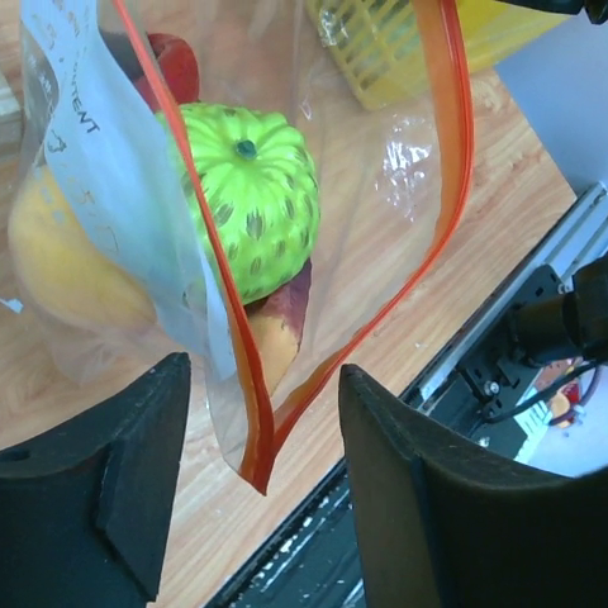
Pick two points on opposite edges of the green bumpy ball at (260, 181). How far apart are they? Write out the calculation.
Real size ≈ 6.2 cm
Edges: (236, 107), (292, 277)
Size in the image = √((292 − 236)² + (277 − 107)²) = 179 px
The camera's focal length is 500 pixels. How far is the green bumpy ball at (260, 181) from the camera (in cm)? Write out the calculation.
Distance from the camera = focal length × real size / size in the image = 500 × 6.2 / 179 = 17.3 cm
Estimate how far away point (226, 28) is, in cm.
43.9
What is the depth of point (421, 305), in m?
0.463
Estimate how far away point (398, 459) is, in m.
0.079
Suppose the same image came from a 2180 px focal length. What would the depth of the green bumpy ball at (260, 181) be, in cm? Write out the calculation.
Distance from the camera = focal length × real size / size in the image = 2180 × 6.2 / 179 = 75.5 cm
